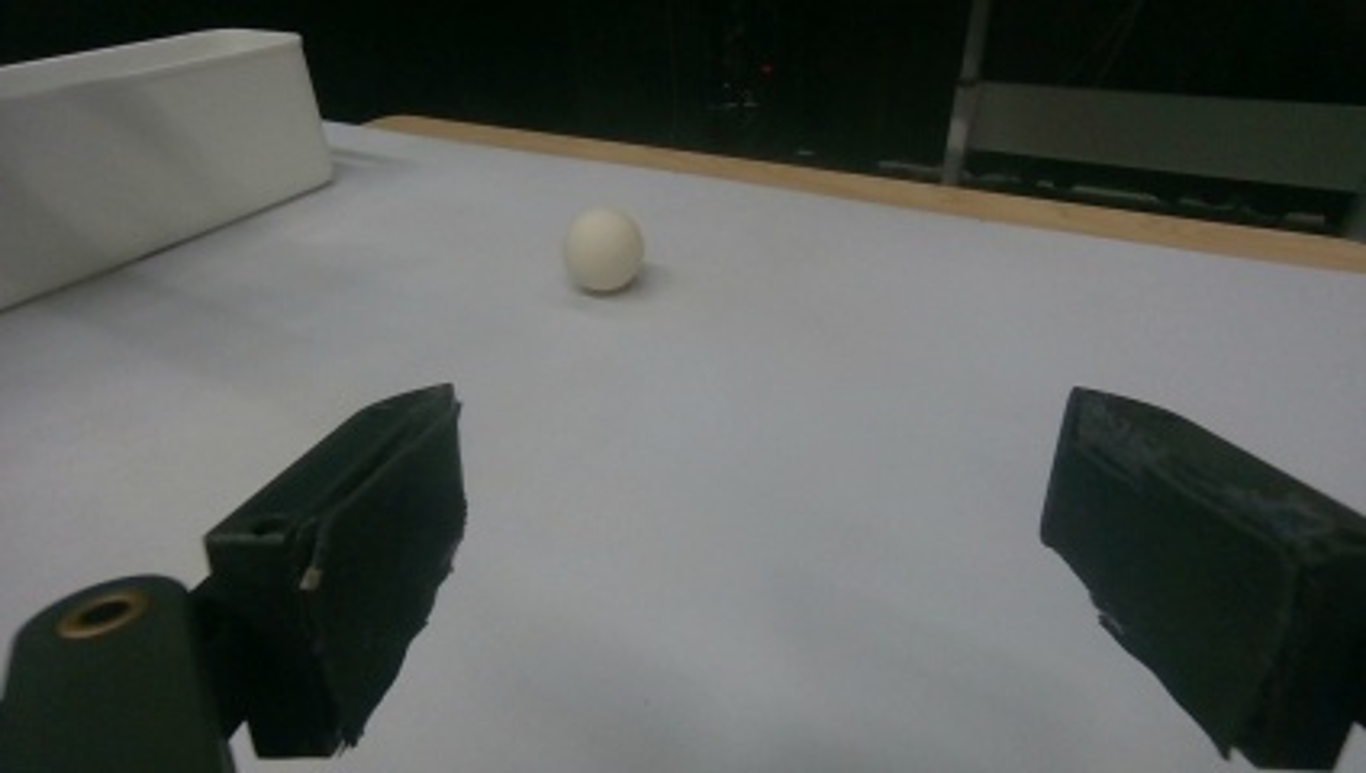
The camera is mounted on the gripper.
Is the cream-white ball broader than 0.06 metres? Answer in JSON.
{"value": false}
Toward the cream-white ball: must the white bin at pixel (x=159, y=130) shift left or right in the frame? Answer in JSON.
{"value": "right"}
